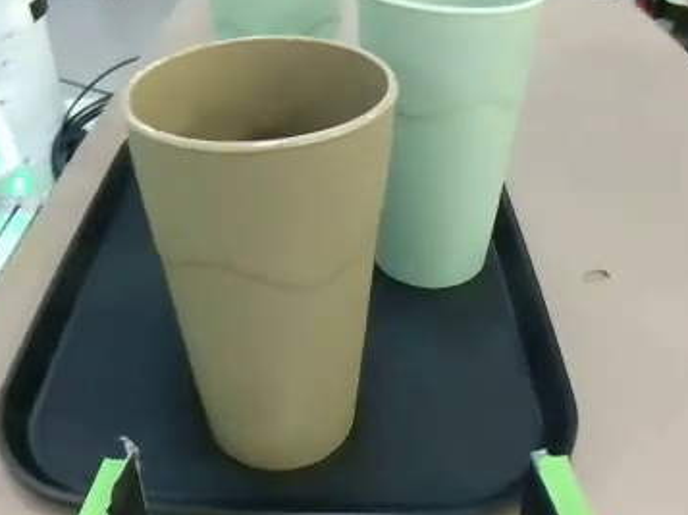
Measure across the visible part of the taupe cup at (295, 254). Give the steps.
True size ≈ 7.3 cm
Edge pixels: (154, 240), (372, 262)
Apparent size = √((372 − 154)² + (262 − 240)²) = 219 px
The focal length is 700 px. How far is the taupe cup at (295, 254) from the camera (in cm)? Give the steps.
Depth = focal length × true size / apparent size = 700 × 7.3 / 219 = 23.3 cm
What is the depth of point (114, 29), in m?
3.329
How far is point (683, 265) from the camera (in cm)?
39.5
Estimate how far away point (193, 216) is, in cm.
20.1
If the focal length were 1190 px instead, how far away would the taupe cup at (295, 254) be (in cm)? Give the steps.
Depth = focal length × true size / apparent size = 1190 × 7.3 / 219 = 39.7 cm
